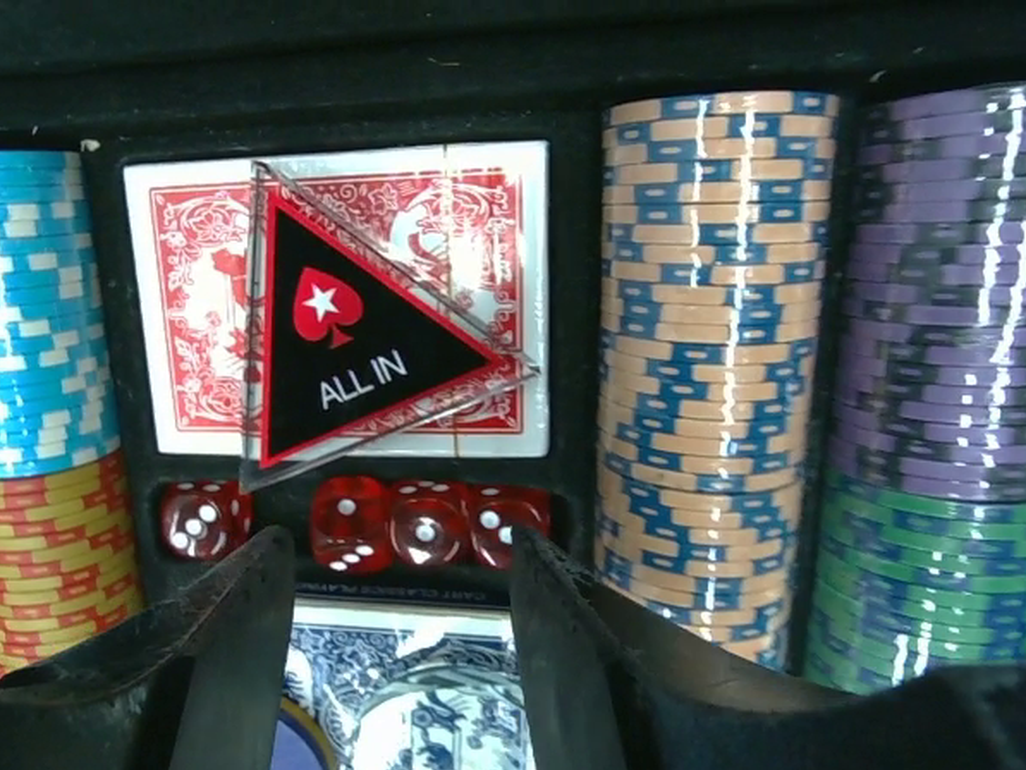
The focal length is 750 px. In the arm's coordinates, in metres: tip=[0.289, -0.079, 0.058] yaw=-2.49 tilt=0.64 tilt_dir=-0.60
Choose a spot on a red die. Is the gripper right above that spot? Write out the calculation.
Red die: at (351, 499)
Where the gripper would land: (422, 517)
Offset right in the picture ≈ -0.017 m
Offset up in the picture ≈ 0.003 m
Picture right, in the arm's axes = (cos(yaw), sin(yaw)) = (cos(-2.49), sin(-2.49)) = (-0.795, -0.606)
Picture up, in the arm's axes = (-sin(yaw), cos(yaw)) = (0.606, -0.795)
Move = offset right * picture right + offset up * picture up = -0.017 * (-0.795, -0.606) + 0.003 * (0.606, -0.795) = (0.015, 0.008) m
New position = tip + move = (0.289, -0.079) + (0.015, 0.008) = (0.304, -0.071) m
Length of the move = sqrt(0.015^2 + 0.008^2) = 0.017 m
Lined up (within 0.02 m)? 0.017 < 0.02, so yes
